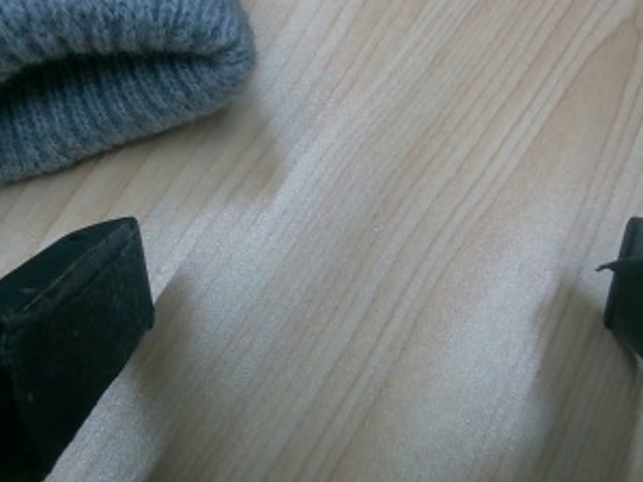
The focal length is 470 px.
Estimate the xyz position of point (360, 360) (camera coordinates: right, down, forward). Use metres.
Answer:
(0.008, 0.023, 0.091)

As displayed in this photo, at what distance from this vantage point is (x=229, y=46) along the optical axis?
0.089 meters

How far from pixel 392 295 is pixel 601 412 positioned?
4.5 centimetres

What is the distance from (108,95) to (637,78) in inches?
5.01

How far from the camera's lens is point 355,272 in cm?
9.8

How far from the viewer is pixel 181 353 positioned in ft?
0.306

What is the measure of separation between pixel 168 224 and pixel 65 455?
0.048 meters

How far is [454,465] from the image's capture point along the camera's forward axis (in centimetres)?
8.3

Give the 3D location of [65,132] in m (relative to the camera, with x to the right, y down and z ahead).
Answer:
(-0.054, -0.023, 0.101)

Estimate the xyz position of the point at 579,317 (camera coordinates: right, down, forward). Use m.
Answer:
(0.053, 0.016, 0.093)

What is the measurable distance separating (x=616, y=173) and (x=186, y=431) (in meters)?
0.108

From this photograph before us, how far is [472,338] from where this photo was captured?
0.092 m

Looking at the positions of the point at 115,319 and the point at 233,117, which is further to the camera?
the point at 233,117

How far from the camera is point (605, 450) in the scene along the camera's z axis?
0.083m

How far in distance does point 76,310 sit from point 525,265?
84 mm

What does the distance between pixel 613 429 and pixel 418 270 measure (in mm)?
47

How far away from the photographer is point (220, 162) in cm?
11.0

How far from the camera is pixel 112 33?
0.083 m

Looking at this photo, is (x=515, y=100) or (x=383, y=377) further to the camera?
(x=515, y=100)

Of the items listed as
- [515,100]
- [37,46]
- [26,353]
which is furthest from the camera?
[515,100]

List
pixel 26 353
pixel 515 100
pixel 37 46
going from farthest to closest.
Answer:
pixel 515 100, pixel 37 46, pixel 26 353

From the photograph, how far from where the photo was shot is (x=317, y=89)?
4.62 inches

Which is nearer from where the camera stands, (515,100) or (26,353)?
(26,353)
